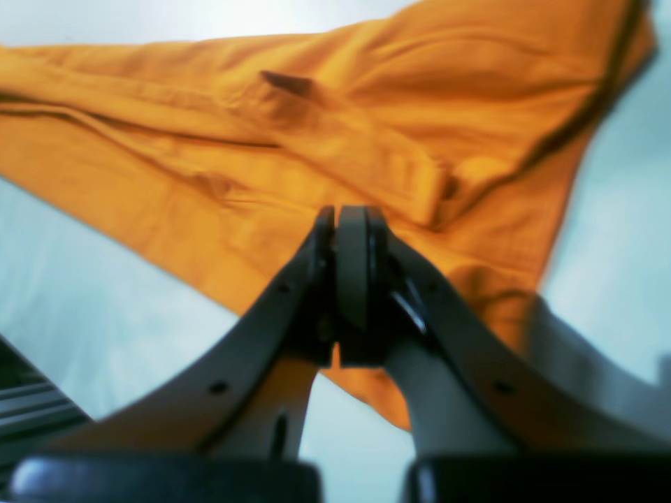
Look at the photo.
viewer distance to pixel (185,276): 30.1 cm.
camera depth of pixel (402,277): 9.3 cm.
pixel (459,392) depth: 6.2 cm.
